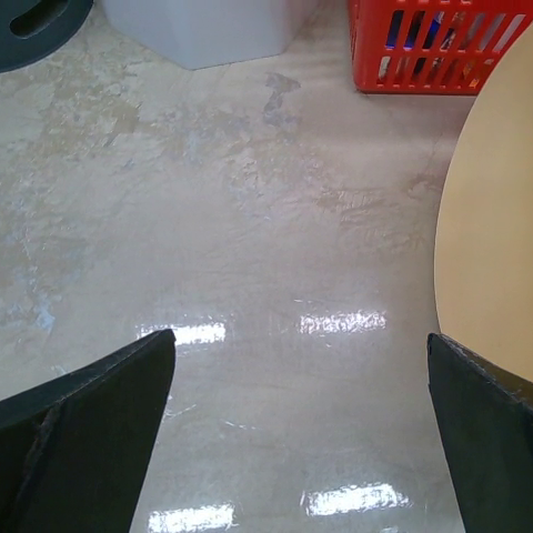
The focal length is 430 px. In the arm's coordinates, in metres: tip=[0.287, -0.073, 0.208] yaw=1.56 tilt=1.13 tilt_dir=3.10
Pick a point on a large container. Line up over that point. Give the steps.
Large container: at (199, 33)
Where the gripper would land: (293, 372)
Gap right in the picture ≈ -0.085 m
Gap up in the picture ≈ 0.273 m
Picture right, in the arm's axes = (cos(yaw), sin(yaw)) = (cos(1.56), sin(1.56)) = (0.011, 1.000)
Picture up, in the arm's axes = (-sin(yaw), cos(yaw)) = (-1.000, 0.011)
Move = gap right * picture right + gap up * picture up = -0.085 * (0.011, 1.000) + 0.273 * (-1.000, 0.011) = (-0.274, -0.082) m
Target = tip + move = (0.287, -0.073) + (-0.274, -0.082) = (0.013, -0.155) m
Length of the move = sqrt((-0.274)^2 + (-0.082)^2) = 0.286 m
Lined up to begin with (within 0.02 m)? 0.286 >= 0.02, so no
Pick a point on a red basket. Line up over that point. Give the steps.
Red basket: at (421, 47)
Where the gripper would land: (293, 372)
Gap right in the picture ≈ 0.092 m
Gap up in the picture ≈ 0.240 m
Picture right, in the arm's axes = (cos(yaw), sin(yaw)) = (cos(1.56), sin(1.56)) = (0.011, 1.000)
Picture up, in the arm's axes = (-sin(yaw), cos(yaw)) = (-1.000, 0.011)
Move = gap right * picture right + gap up * picture up = 0.092 * (0.011, 1.000) + 0.240 * (-1.000, 0.011) = (-0.239, 0.095) m
Target = tip + move = (0.287, -0.073) + (-0.239, 0.095) = (0.048, 0.022) m
Length of the move = sqrt((-0.239)^2 + 0.095^2) = 0.257 m
Lined up to begin with (within 0.02 m)? 0.257 >= 0.02, so no
